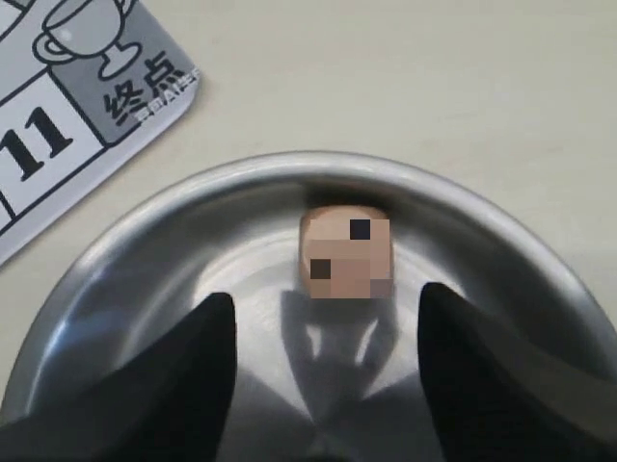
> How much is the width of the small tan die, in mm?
29
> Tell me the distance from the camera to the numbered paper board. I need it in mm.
198
